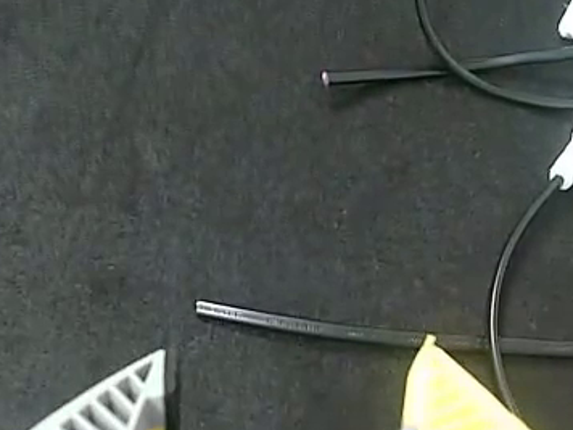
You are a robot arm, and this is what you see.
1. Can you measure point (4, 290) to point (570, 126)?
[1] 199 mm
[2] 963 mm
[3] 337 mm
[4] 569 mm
1
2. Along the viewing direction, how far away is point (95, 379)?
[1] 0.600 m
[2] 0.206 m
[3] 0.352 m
2
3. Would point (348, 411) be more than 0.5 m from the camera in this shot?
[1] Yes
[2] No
2
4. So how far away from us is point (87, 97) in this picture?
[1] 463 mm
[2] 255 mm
2
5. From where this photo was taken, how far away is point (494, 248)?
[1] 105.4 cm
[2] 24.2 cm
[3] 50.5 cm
2
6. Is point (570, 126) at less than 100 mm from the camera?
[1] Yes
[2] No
2
